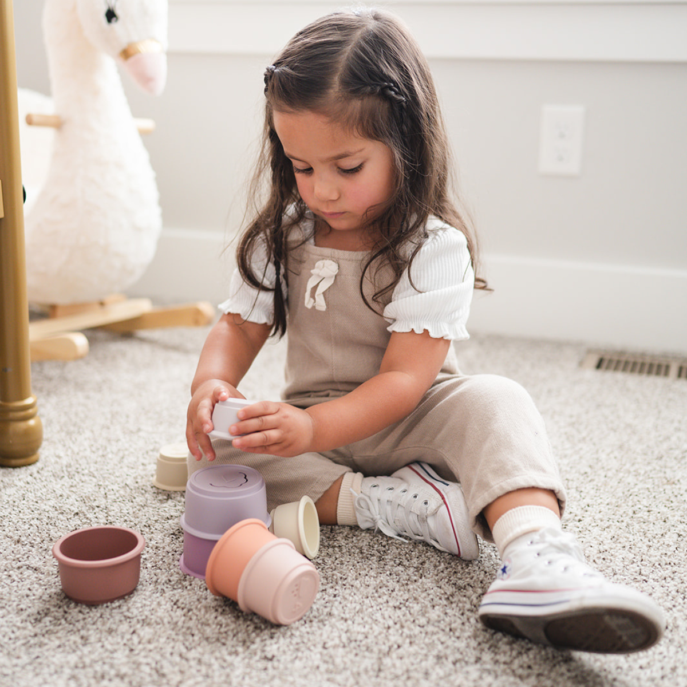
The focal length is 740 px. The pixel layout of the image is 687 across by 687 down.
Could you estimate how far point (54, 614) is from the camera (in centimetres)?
61

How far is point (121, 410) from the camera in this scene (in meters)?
1.10

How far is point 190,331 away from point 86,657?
3.35 feet

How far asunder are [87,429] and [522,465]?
2.03ft

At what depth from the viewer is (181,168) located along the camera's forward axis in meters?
1.77

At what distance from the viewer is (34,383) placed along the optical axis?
1.20m

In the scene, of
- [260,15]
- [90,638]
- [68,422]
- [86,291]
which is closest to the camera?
[90,638]

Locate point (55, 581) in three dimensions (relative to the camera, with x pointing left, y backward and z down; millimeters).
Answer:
(257, -662, 213)

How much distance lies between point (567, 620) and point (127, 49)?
1075mm

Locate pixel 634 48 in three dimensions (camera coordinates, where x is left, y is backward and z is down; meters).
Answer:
(-0.54, -1.39, -0.55)

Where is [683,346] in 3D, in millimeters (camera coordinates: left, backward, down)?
(-672, -1465, 5)

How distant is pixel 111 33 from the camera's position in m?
1.19

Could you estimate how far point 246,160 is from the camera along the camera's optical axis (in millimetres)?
1596

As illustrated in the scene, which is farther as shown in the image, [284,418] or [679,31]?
[679,31]

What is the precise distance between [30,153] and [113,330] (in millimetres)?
418

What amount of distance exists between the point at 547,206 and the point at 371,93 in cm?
91

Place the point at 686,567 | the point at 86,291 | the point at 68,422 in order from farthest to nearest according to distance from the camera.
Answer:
1. the point at 86,291
2. the point at 68,422
3. the point at 686,567

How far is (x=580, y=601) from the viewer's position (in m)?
0.53

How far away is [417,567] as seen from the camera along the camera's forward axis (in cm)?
71

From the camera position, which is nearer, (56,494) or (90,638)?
(90,638)

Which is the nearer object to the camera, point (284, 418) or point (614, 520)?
point (284, 418)

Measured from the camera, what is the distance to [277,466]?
79cm

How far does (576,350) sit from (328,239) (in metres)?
0.79
